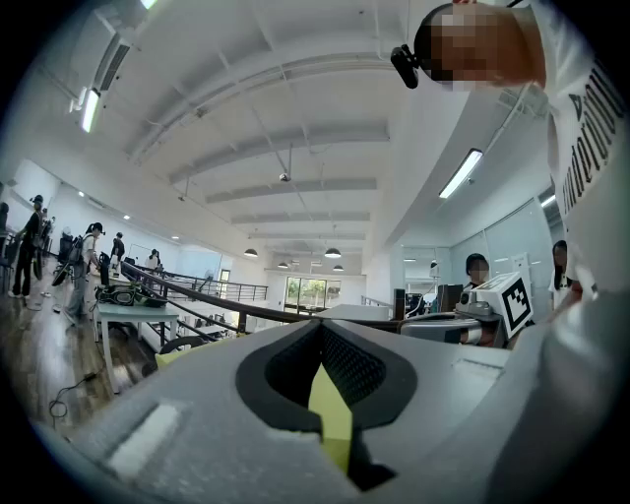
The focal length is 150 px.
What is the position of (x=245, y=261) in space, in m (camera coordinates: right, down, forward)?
(-3.548, 0.703, 6.766)

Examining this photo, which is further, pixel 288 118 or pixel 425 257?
pixel 425 257

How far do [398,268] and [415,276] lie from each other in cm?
54.0

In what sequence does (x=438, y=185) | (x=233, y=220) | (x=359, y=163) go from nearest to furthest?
(x=438, y=185), (x=359, y=163), (x=233, y=220)

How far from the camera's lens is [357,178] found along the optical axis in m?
3.457

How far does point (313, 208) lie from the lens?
15.886ft

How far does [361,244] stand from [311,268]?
2610mm

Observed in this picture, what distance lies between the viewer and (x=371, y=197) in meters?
3.969

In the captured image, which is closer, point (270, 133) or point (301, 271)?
point (270, 133)

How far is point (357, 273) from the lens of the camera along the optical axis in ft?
22.442

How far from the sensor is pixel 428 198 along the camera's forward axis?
1.334 metres

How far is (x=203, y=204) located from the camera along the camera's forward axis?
4.286 meters

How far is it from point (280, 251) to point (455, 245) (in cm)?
694.3

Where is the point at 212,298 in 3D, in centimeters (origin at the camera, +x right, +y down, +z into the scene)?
(-102.9, 50.3, 121.1)

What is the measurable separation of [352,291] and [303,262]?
2714 mm

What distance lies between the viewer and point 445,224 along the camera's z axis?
119.23 inches

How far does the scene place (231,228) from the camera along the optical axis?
231.07 inches
